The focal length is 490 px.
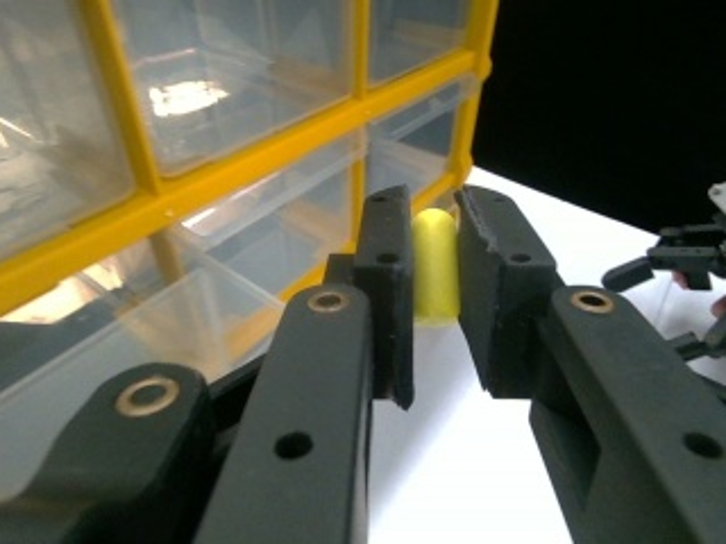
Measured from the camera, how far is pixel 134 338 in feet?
0.624

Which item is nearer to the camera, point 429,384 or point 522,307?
point 522,307

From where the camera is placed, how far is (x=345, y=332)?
0.071 metres

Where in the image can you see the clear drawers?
[200, 91]

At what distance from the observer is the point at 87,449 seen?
0.183 ft

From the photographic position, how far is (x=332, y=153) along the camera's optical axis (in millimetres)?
252

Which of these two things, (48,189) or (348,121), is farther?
(348,121)

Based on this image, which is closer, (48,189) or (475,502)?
(48,189)

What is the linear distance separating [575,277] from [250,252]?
0.359 m

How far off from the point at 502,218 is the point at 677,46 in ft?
2.961

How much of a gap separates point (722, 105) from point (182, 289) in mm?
919

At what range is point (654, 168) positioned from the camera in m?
0.878

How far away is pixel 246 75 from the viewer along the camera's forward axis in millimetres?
203

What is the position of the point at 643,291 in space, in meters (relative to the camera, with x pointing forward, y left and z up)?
(0.471, -0.280, -0.019)

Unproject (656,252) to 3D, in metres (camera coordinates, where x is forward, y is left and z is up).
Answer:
(0.384, -0.240, 0.016)

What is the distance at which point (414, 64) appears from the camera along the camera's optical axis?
0.960ft

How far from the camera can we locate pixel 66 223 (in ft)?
0.561
